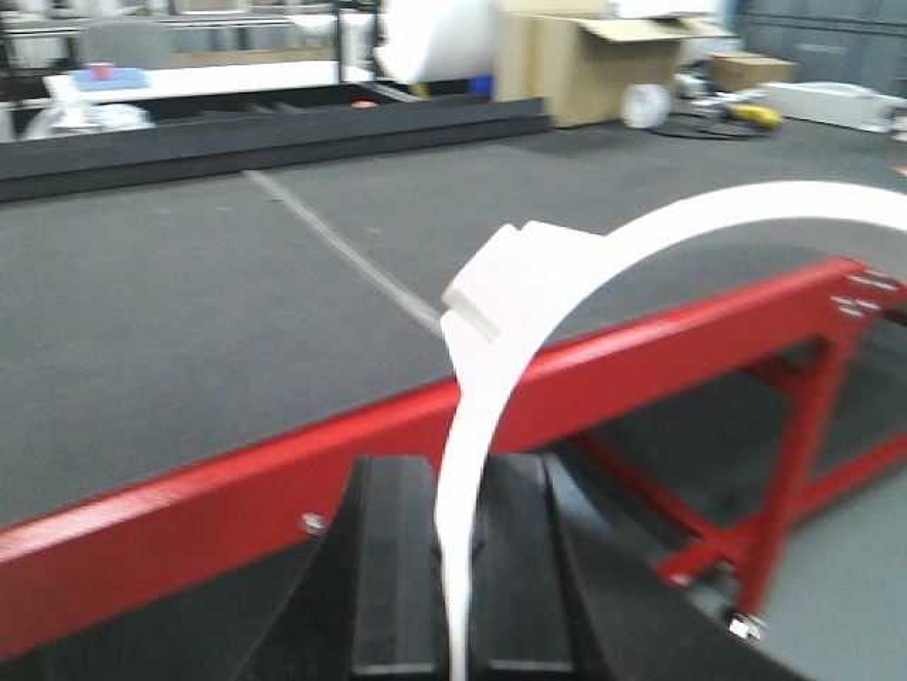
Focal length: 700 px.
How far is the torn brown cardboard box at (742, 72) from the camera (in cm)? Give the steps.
Actual span ≈ 26.4 cm
Edges: (709, 72), (797, 72)
Apparent span = 797 - 709 = 88 px
Depth = focal length * actual span / apparent span = 700 * 26.4 / 88 = 210.0 cm
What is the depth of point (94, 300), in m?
0.866
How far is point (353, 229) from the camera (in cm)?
108.1
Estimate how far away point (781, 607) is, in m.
1.407
